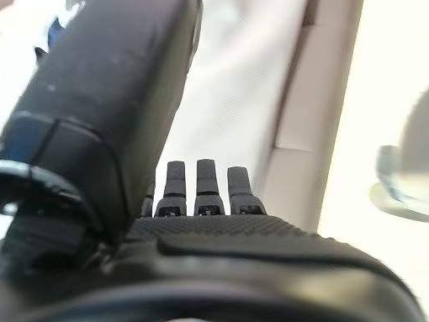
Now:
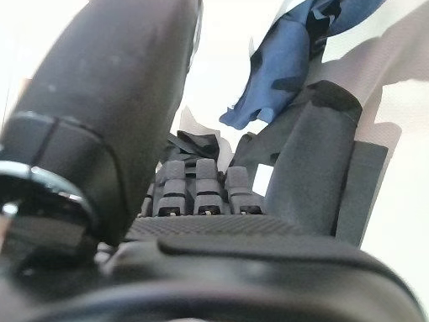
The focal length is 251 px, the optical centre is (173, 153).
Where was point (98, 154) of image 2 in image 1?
on the gripper
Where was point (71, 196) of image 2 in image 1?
on the gripper
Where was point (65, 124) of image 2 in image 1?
on the gripper
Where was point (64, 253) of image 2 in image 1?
on the gripper
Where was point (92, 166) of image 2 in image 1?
on the gripper
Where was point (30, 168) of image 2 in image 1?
on the gripper
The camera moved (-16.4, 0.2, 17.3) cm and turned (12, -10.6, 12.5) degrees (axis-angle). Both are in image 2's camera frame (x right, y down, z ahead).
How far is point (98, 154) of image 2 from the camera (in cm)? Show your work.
Match in image 1: it moves with the camera, so can't triangulate
Depth by eye: about 5.0 cm
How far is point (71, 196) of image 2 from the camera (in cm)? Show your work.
Match in image 1: it moves with the camera, so can't triangulate
Depth by eye: about 4.9 cm
